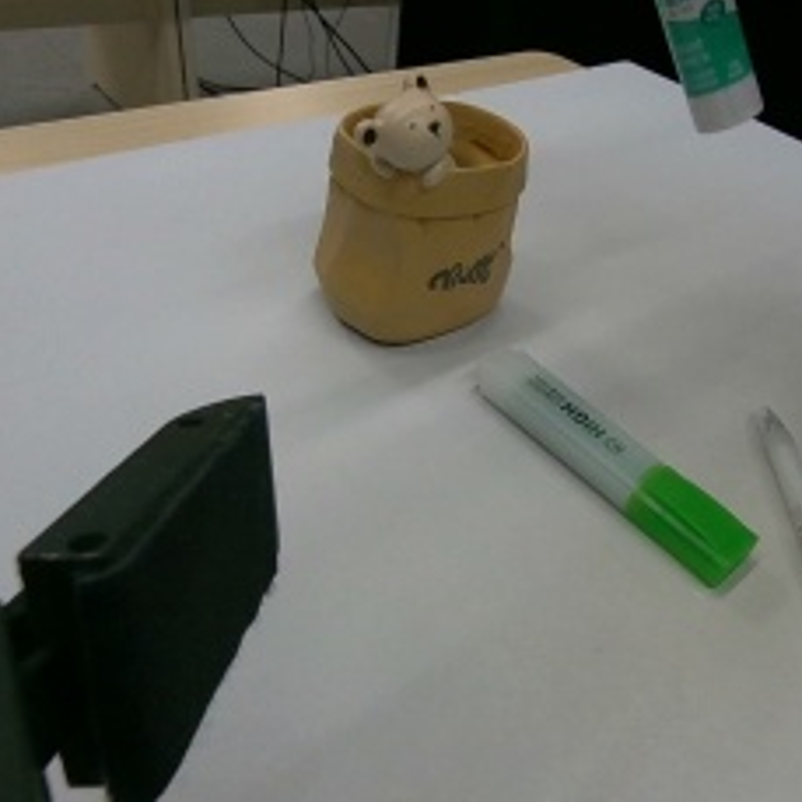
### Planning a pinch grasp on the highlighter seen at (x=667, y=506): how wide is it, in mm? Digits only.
22

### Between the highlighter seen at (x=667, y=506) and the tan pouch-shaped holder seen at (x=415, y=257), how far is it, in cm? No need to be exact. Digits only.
13

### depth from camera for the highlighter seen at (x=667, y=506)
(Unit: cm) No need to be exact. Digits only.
26

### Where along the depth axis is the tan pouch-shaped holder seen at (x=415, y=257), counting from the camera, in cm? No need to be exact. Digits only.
29

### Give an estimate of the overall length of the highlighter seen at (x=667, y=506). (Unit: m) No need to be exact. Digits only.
0.12

